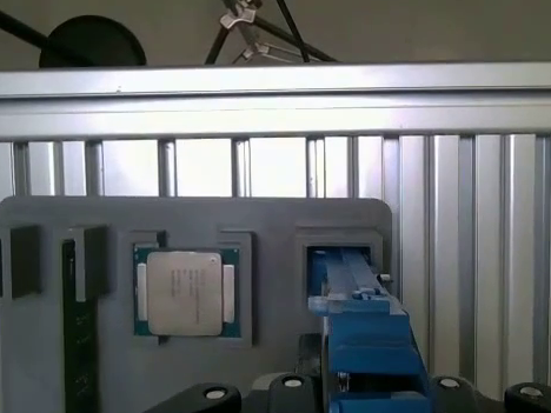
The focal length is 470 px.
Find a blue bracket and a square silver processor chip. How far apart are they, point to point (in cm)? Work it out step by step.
Blue bracket: at (376, 379), depth: about 11.0 cm
Square silver processor chip: at (185, 279), depth: about 22.8 cm
Gap across the image: about 7.8 cm
Depth gap = 22.8 - 11.0 = 11.8 cm
Total distance = sqrt(gap across the image^2 + depth gap^2) = sqrt(7.8^2 + 11.8^2) = 14.1 cm
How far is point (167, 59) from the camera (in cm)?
104.5
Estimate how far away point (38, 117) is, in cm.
24.7
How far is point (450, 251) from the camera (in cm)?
24.8
